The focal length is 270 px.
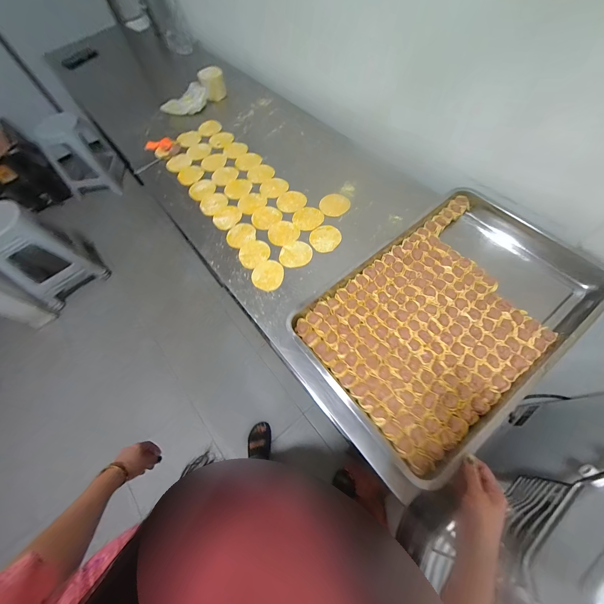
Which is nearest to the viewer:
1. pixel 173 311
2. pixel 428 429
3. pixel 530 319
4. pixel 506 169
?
pixel 428 429

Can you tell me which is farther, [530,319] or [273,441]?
[273,441]

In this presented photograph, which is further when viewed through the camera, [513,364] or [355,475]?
[355,475]

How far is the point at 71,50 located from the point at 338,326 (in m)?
1.558

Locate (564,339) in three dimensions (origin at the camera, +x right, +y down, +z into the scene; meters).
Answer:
(0.493, 0.071, 0.505)

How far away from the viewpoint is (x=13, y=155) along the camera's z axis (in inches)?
64.60

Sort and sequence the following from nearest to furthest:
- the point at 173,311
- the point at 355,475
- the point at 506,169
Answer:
1. the point at 506,169
2. the point at 355,475
3. the point at 173,311

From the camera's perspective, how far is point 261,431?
1201mm

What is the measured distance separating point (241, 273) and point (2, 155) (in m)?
2.002

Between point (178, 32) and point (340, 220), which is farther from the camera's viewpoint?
point (178, 32)

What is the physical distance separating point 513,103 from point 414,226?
347 millimetres

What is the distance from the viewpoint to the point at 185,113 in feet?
3.116

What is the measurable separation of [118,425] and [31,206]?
154.9cm

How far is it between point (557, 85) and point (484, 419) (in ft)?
2.256

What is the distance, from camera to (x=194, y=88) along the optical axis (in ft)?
3.118

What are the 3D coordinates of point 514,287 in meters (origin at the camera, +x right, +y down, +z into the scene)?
(0.541, -0.038, 0.686)

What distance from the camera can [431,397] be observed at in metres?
0.487

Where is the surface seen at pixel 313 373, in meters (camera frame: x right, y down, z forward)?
(0.026, 0.154, 0.579)

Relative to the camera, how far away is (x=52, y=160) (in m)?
1.757

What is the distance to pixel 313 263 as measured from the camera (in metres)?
0.670

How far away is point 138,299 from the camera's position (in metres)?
1.750

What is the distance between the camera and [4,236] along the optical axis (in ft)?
3.866

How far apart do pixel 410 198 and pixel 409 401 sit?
21.84 inches
